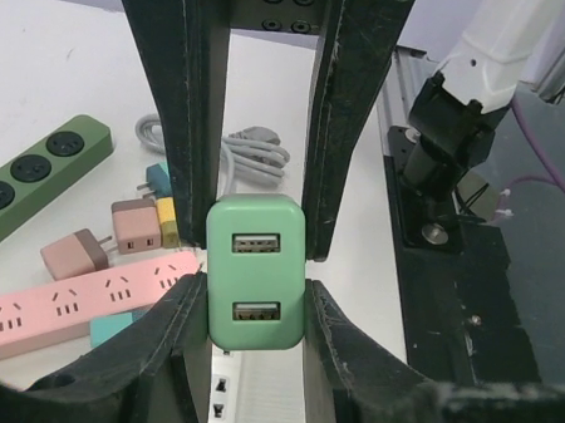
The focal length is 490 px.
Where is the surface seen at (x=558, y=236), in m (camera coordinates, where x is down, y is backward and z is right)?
(0.030, -0.592, 0.333)

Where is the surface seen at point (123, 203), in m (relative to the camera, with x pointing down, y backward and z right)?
(-0.007, -0.467, -0.151)

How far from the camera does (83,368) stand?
0.078 metres

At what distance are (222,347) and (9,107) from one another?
1.885 ft

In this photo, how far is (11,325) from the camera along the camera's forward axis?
36.9 centimetres

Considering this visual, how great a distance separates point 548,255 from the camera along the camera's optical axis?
0.568 m

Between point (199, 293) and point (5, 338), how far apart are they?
311 mm

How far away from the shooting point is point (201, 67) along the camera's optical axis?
11.9 centimetres

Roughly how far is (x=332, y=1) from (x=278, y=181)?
1.391ft

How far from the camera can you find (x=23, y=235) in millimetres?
453

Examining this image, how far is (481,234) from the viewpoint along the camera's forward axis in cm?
56.9

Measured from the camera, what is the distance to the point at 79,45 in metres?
0.655

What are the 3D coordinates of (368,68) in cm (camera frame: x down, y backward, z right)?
(-3.4, -11.8, 2.0)

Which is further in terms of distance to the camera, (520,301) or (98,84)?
(98,84)

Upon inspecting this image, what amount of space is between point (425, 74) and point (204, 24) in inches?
28.20

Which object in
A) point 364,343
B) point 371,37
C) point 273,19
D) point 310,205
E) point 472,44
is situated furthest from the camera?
point 472,44

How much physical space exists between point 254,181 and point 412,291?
0.680 feet

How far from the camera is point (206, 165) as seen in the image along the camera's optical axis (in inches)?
5.16

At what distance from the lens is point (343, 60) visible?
117 mm

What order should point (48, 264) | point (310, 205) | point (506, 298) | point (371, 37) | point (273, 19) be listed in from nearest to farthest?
point (371, 37) → point (310, 205) → point (273, 19) → point (48, 264) → point (506, 298)

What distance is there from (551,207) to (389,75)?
29.9cm

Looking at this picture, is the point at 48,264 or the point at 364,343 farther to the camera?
the point at 48,264

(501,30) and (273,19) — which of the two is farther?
(501,30)
